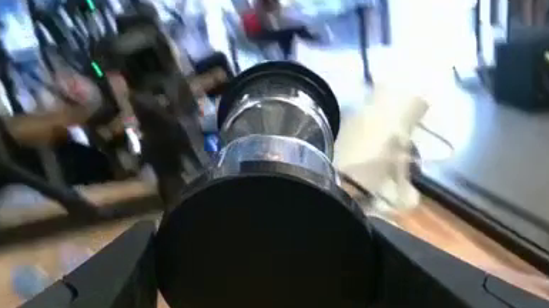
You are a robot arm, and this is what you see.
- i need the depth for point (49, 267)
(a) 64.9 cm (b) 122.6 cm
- a
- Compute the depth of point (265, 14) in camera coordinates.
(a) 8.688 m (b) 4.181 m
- b
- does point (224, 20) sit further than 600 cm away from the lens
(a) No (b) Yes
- a
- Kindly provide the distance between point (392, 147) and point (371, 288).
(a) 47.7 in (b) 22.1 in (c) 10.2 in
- b
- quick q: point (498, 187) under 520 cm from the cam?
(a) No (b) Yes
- b
